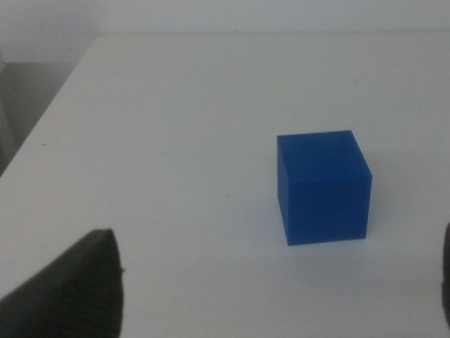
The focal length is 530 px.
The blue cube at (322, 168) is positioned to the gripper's right.
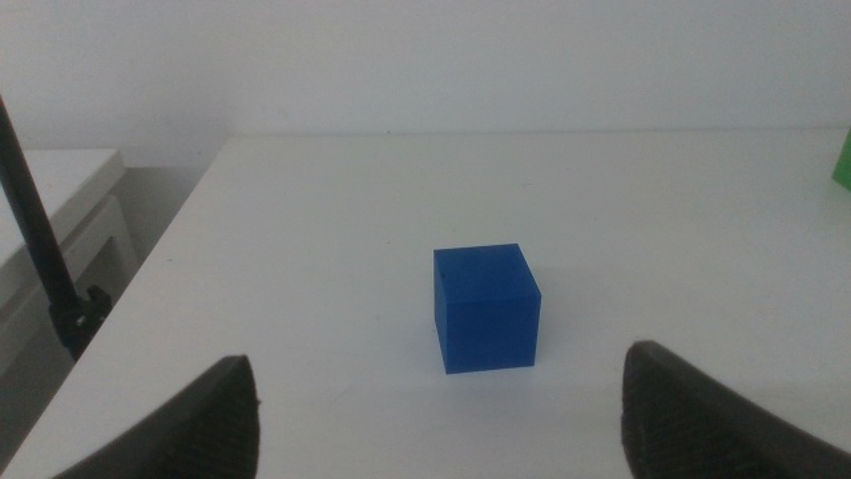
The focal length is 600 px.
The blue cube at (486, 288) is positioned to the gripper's right.
